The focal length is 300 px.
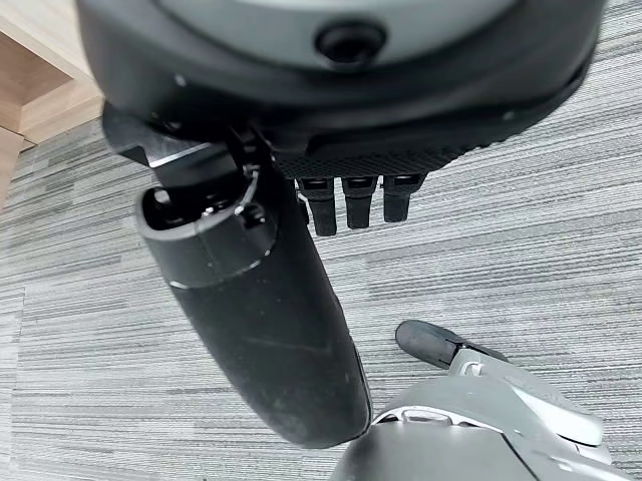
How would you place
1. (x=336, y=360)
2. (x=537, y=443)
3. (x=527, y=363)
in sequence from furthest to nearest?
(x=527, y=363), (x=537, y=443), (x=336, y=360)

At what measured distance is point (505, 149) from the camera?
1.915ft

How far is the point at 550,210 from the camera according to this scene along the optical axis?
544mm

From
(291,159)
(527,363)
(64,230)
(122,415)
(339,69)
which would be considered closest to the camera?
(339,69)

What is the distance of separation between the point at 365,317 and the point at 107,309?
739 millimetres

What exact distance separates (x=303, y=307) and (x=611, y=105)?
0.748 m

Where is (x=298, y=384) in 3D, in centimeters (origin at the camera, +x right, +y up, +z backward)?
(-0.7, -4.1, -9.3)

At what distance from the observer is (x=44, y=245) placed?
1031 mm

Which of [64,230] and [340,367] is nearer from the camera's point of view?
[340,367]

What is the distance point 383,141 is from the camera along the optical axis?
0.061 meters

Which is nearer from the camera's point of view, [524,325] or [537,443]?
[537,443]

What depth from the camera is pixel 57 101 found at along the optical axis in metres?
1.019

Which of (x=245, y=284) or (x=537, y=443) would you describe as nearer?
(x=245, y=284)

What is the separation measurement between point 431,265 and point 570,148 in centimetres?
31.9

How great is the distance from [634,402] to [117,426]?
108.5cm

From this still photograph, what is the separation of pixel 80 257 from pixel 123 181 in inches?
10.71

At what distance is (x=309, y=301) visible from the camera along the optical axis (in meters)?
0.084

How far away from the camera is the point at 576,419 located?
0.246 meters

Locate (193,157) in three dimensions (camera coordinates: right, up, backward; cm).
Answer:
(-2.6, 1.9, -6.2)

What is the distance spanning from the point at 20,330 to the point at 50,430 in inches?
14.13

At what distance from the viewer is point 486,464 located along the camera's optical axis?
0.366ft

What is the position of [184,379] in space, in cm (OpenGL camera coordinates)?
(-32.8, -31.2, -73.9)

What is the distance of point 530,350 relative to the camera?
0.520 m
